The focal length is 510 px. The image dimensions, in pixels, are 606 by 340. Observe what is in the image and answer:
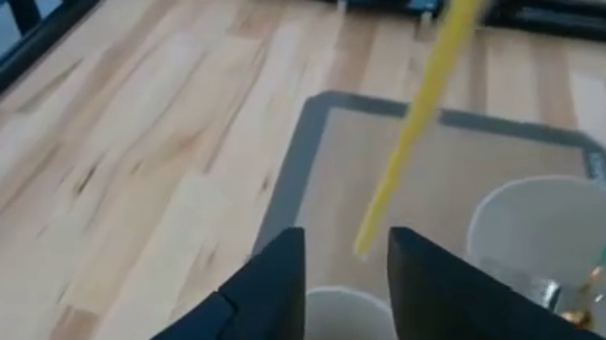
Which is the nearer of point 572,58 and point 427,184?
point 427,184

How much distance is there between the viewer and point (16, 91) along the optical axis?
1.762ft

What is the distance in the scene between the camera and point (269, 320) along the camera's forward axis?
66 mm

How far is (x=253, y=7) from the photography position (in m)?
0.670

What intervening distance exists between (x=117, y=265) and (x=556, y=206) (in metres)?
0.335

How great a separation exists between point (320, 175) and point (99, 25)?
0.369 m

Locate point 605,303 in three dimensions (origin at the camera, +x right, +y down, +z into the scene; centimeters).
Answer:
(21.1, 9.3, 35.1)

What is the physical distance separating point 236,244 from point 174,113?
17.9cm

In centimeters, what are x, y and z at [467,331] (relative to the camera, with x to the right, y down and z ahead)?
(2.2, 2.2, 6.7)

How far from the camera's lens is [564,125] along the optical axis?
0.518 m

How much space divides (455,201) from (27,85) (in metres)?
0.461

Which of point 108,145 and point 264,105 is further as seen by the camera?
point 264,105

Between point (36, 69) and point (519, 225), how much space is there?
1.709 ft

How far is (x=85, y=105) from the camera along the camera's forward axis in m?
0.524

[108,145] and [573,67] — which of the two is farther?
[573,67]

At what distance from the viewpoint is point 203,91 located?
1.789 feet

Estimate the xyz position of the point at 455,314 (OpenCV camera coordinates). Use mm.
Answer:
(21, 20, 71)

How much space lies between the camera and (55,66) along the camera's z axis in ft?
1.870

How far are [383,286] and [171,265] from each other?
0.165m

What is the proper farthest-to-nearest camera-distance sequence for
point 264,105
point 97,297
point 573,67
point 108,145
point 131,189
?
point 573,67, point 264,105, point 108,145, point 131,189, point 97,297

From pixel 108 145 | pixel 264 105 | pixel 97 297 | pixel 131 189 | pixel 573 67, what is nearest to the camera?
pixel 97 297

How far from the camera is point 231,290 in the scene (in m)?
0.075

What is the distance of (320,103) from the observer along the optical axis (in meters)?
0.535
